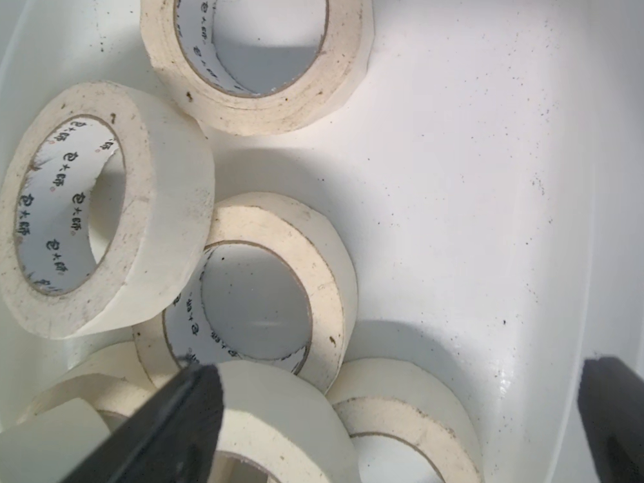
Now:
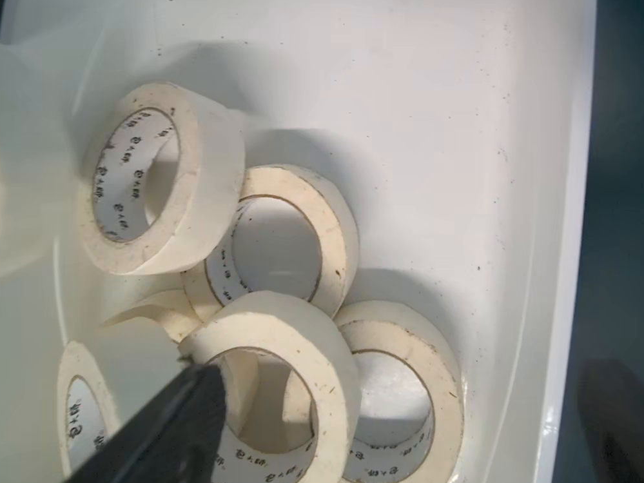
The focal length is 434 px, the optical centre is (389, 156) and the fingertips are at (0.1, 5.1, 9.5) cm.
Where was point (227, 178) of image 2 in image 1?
[192, 201]
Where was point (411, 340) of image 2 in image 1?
[424, 422]
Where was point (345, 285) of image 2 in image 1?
[341, 353]
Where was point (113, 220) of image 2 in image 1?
[45, 263]
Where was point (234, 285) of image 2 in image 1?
[204, 341]
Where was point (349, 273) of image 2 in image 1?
[345, 336]
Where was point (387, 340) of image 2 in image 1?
[394, 422]
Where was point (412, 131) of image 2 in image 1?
[425, 153]
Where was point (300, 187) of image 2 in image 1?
[283, 232]
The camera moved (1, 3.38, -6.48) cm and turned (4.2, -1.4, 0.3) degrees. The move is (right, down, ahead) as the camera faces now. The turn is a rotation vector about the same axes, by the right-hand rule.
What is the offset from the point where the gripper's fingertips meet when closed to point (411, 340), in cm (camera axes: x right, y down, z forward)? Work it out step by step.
In image 1: (424, 422)
Lens distortion: small
Corrected for the turn = (424, 422) rotated by (-4.2, 1.4, -0.3) degrees = (438, 468)
Shift in y = 468 - 340 = 128 px
Pixels from centre = 468 - 156 = 312 px
Depth = (focal length * move down - pixels from centre * move ahead) / shift = (434 * 3.38 - 312 * (-6.48)) / 128 = (1466.92 - (-2021.76)) / 128 = 3488.68 / 128 = 27.3 cm
Right of the camera: about 1.4 cm
Down from the camera: about 10.8 cm
From the fingertips = (right, down, depth) - fingertips = (1.4, 10.8, 27.3) - (0.1, 5.1, 9.5) = (1.3, 5.7, 17.8) cm
Would closing now pinch that exact spot? no
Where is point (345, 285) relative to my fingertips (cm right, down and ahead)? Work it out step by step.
In image 1: (341, 353)
Lens distortion: small
Corrected for the turn = (341, 353) rotated by (-4.2, 1.4, -0.3) degrees = (351, 392)
Shift in y = 392 - 285 = 107 px
Pixels from centre = 392 - 156 = 236 px
Depth = (focal length * move down - pixels from centre * move ahead) / shift = (434 * 3.38 - 236 * (-6.48)) / 107 = (1466.92 - (-1529.28)) / 107 = 2996.2 / 107 = 28.0 cm
Right of the camera: about -2.8 cm
Down from the camera: about 7.8 cm
From the fingertips = (right, down, depth) - fingertips = (-2.8, 7.8, 28.0) - (0.1, 5.1, 9.5) = (-2.9, 2.7, 18.5) cm
Would closing now pinch that exact spot? no
